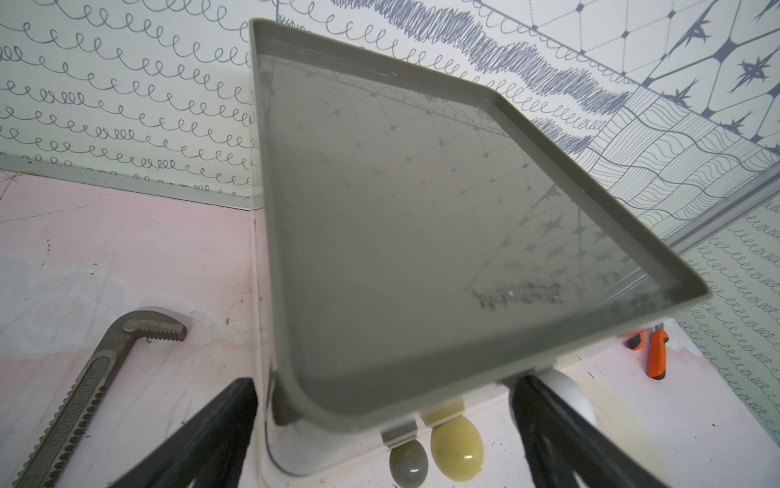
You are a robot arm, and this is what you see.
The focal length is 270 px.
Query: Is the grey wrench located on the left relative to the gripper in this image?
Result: Yep
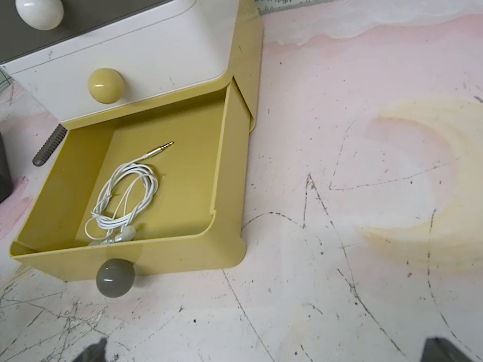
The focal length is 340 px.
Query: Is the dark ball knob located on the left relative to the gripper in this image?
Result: Yep
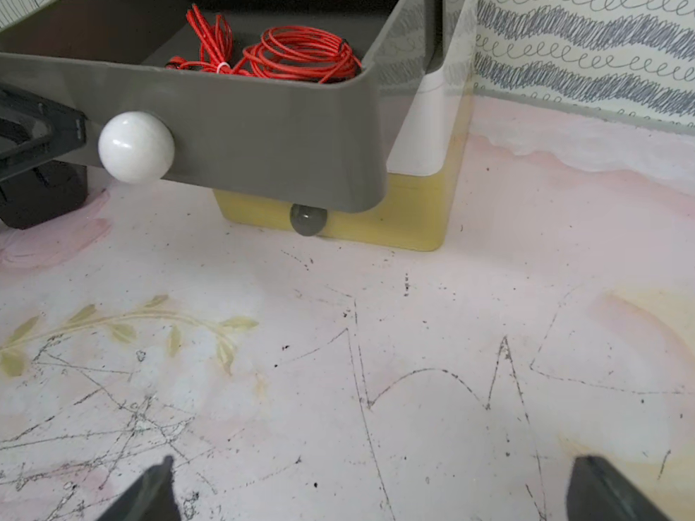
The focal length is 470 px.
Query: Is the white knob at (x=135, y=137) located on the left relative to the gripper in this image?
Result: Yep
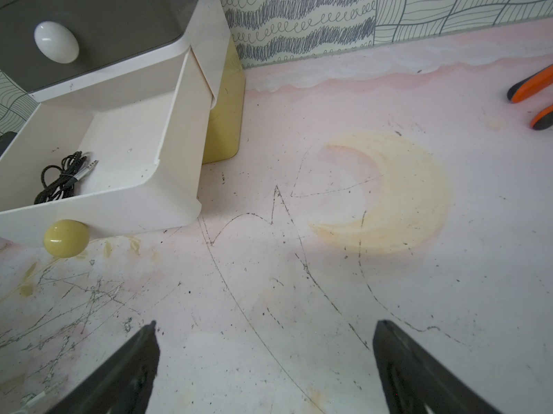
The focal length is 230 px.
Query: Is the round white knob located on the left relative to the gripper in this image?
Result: Yep
